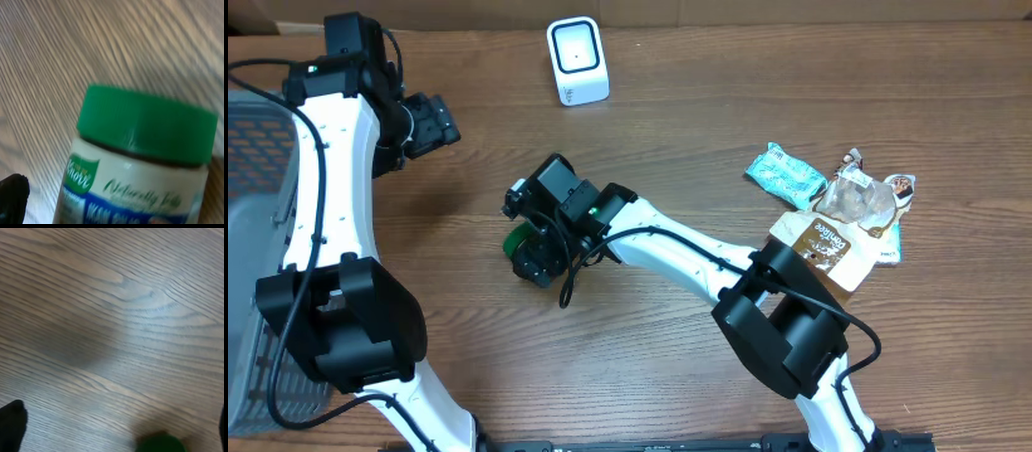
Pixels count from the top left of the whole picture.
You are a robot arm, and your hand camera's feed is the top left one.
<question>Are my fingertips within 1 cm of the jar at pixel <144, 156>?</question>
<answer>No.</answer>
